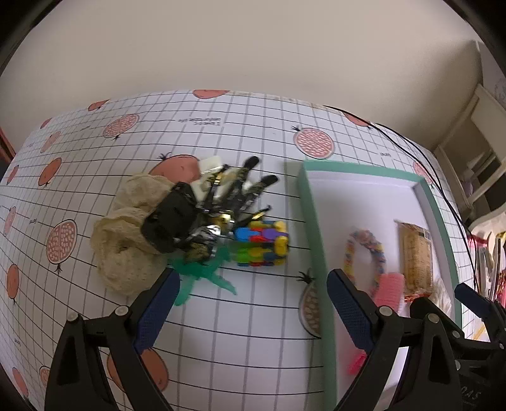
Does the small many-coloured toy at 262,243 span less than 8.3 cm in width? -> Yes.
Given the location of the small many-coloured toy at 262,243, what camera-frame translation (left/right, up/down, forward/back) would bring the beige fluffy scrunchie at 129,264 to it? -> 11.1 cm to the right, 1.9 cm up, 1.6 cm forward.
